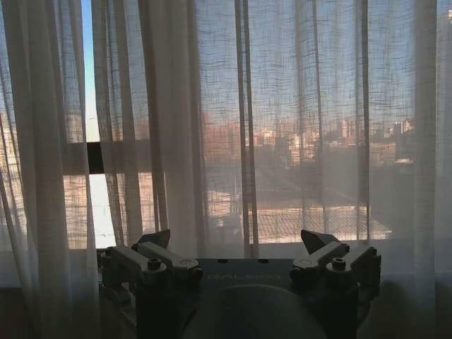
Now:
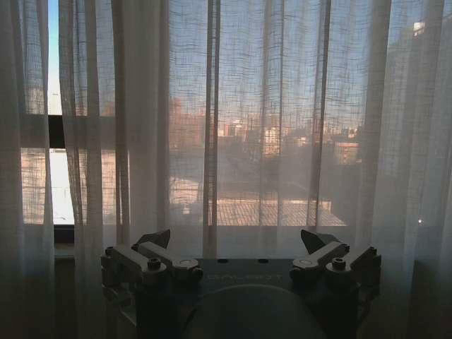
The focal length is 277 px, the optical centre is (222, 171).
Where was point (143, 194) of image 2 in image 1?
[181, 216]
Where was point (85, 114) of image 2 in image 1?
[121, 140]
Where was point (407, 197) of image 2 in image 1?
out of view
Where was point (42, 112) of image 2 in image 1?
[81, 140]
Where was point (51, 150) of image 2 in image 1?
[91, 177]
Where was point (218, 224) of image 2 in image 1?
[260, 244]
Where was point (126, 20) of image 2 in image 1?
[155, 45]
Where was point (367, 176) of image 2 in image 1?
[423, 184]
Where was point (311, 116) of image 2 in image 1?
[353, 123]
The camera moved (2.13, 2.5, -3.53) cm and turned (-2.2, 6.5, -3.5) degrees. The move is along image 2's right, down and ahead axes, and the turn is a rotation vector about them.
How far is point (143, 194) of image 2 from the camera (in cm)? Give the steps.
Match in image 1: (181, 216)
Lens distortion: small
Without the rotation = (181, 216) rotated by (2.2, -6.5, 3.5) degrees = (146, 202)
Parallax in y = 202 - 194 = 8 px, too small to triangulate
Estimated depth ≈ 93.8 cm
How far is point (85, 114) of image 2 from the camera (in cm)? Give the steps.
Match in image 1: (121, 140)
Lens distortion: small
Without the rotation = (121, 140) rotated by (2.2, -6.5, 3.5) degrees = (86, 120)
Parallax in y = 120 - 114 = 6 px, too small to triangulate
Estimated depth ≈ 91.5 cm
